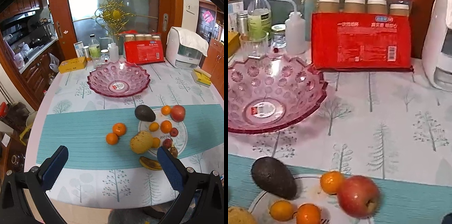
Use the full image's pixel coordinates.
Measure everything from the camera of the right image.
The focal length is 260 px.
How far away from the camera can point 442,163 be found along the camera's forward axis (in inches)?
18.93

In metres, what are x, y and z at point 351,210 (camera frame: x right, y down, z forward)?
(0.017, 0.144, 0.352)

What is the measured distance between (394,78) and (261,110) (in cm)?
37.6

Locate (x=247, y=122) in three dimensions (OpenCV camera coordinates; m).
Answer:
(-0.196, 0.020, 0.515)

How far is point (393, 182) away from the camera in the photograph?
43.6 cm

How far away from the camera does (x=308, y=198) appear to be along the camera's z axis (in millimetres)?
398

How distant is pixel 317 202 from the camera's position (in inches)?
15.52

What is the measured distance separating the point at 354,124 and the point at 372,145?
0.067m

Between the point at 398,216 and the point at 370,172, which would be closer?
the point at 398,216

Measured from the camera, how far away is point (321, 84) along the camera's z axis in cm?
53.8

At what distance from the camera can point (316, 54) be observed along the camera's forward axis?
662 mm

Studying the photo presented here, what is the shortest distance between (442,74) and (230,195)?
0.595 m

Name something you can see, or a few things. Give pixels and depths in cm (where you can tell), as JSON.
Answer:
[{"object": "dark avocado", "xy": [274, 177], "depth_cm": 37.1}, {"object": "empty pink glass bowl", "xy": [261, 95]}, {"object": "red packet", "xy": [362, 47], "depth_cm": 66.3}, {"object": "red apple", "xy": [357, 197], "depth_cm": 35.0}]

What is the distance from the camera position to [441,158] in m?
0.489

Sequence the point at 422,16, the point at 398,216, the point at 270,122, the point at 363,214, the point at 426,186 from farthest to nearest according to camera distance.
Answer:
the point at 422,16 > the point at 270,122 > the point at 426,186 > the point at 398,216 > the point at 363,214

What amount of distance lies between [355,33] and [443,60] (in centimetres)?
24.0

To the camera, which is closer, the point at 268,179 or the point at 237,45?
the point at 268,179

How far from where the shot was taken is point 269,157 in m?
0.392
